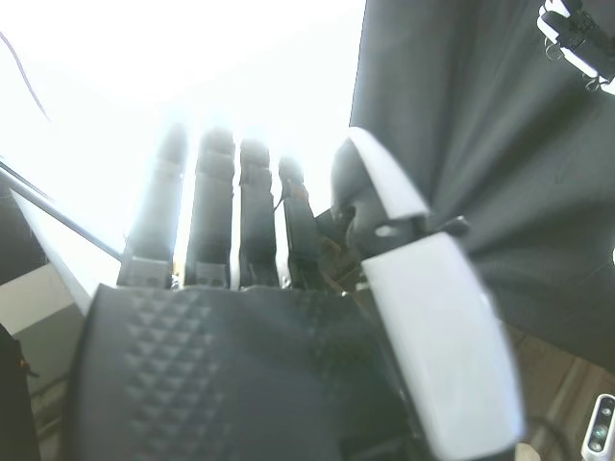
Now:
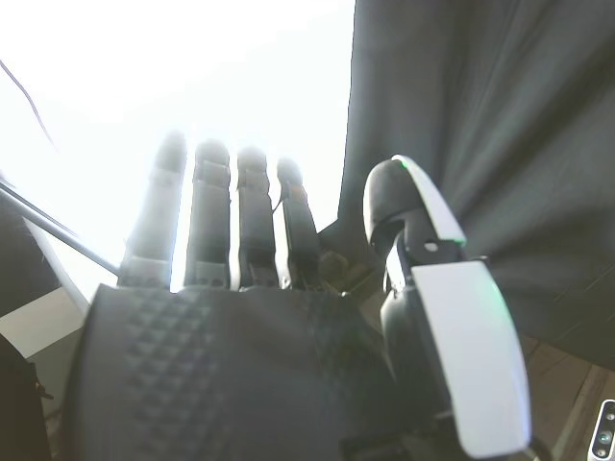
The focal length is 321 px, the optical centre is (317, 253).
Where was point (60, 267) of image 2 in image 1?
[48, 243]
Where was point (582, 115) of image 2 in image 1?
[590, 110]
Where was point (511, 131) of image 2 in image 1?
[517, 122]
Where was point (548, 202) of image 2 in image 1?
[548, 196]
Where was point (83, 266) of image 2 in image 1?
[73, 243]
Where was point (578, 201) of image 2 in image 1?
[579, 197]
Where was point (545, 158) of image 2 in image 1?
[548, 152]
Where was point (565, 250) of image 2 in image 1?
[561, 245]
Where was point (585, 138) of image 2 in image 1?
[591, 133]
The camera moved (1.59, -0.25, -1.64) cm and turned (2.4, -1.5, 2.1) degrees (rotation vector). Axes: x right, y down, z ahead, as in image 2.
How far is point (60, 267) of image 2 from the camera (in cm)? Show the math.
Same point in image 1: (48, 243)
Lens distortion: too large to triangulate
Depth ≈ 51.9 cm
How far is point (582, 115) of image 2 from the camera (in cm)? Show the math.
Same point in image 1: (590, 110)
Lens distortion: too large to triangulate
Depth ≈ 81.9 cm
